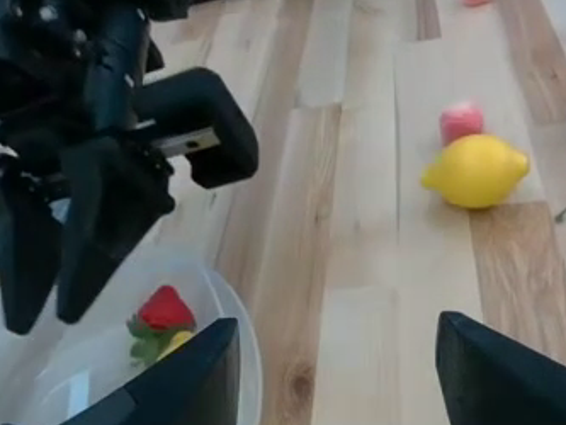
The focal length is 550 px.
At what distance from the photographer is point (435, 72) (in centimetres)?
47.2

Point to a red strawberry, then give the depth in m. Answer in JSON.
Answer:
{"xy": [160, 306], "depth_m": 0.304}

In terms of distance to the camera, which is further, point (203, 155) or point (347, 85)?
point (347, 85)

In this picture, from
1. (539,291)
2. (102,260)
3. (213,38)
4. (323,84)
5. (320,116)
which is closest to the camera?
(102,260)

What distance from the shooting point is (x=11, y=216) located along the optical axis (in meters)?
0.250

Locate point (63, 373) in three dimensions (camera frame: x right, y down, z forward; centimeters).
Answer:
(-13.6, 10.0, 33.6)

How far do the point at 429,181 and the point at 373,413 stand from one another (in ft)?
0.498

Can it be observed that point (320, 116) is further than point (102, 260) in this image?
Yes

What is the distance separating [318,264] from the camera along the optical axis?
1.141 feet

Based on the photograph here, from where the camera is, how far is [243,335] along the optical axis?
0.904 ft

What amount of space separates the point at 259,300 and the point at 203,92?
0.479 ft

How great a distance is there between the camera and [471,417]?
87 millimetres

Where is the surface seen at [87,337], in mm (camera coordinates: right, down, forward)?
(-127, 81, 352)

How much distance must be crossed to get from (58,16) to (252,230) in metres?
0.192

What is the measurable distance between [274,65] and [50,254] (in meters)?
0.356

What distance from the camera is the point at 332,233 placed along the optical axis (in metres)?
0.364

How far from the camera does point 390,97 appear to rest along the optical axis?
0.462 m

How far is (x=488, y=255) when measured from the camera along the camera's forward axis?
31.7cm
